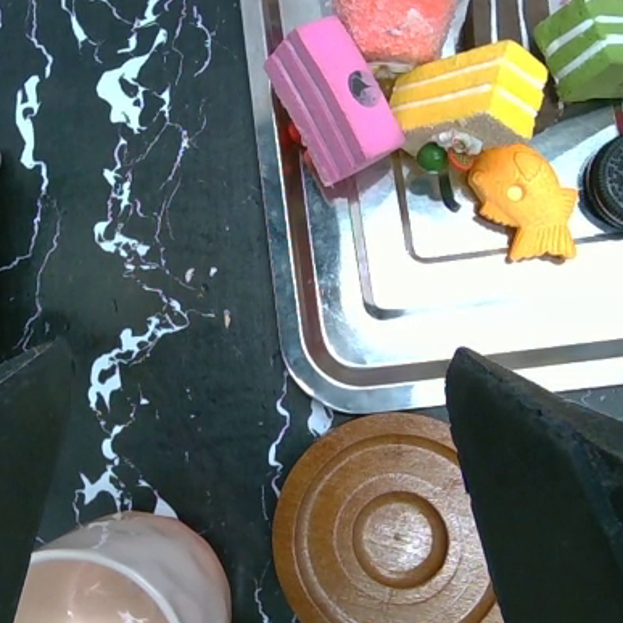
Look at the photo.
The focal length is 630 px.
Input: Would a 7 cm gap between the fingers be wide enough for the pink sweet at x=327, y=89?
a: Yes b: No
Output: a: Yes
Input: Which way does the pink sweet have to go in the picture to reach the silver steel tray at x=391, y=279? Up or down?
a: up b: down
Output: b: down
